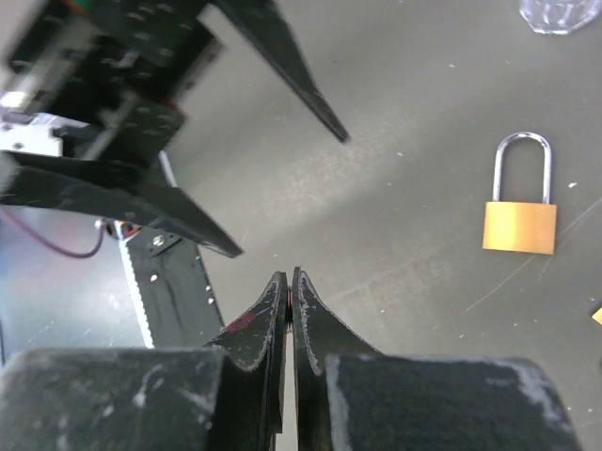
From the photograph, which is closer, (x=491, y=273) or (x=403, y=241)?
(x=491, y=273)

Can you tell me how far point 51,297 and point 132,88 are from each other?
0.58m

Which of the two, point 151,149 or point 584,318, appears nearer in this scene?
point 151,149

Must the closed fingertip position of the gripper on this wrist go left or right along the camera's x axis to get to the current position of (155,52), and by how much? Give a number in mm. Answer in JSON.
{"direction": "left", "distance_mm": 58}

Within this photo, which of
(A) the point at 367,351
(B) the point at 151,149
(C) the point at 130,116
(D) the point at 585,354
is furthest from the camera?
(D) the point at 585,354

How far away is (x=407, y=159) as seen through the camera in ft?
1.30

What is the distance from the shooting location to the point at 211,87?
0.53 metres

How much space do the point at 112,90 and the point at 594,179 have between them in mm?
382

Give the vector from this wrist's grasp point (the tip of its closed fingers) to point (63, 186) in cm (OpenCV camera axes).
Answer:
(-9.7, -3.8, 0.5)

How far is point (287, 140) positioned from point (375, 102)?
0.12m

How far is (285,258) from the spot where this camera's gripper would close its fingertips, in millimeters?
295

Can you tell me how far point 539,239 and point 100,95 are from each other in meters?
0.35

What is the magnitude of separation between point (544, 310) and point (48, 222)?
0.74m

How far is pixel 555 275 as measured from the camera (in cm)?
32.7

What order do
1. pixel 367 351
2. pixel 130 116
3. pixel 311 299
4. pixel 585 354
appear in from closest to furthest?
pixel 367 351 → pixel 311 299 → pixel 130 116 → pixel 585 354

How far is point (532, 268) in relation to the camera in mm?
335

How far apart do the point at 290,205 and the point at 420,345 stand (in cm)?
21.3

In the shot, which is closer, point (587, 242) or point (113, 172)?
point (113, 172)

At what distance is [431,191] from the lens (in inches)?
15.01

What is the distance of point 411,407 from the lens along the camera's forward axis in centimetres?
3.1

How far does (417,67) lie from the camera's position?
0.41 metres

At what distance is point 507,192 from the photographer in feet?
1.15

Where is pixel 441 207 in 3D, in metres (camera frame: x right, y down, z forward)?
(0.144, -0.022, 0.375)

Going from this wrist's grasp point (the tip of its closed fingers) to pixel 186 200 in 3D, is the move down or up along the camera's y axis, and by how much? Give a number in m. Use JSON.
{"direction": "up", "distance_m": 0.037}

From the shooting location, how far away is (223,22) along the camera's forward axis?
537 mm

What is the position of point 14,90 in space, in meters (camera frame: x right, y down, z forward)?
(-0.109, -0.053, 0.139)

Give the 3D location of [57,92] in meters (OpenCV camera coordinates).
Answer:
(-0.097, -0.054, 0.145)
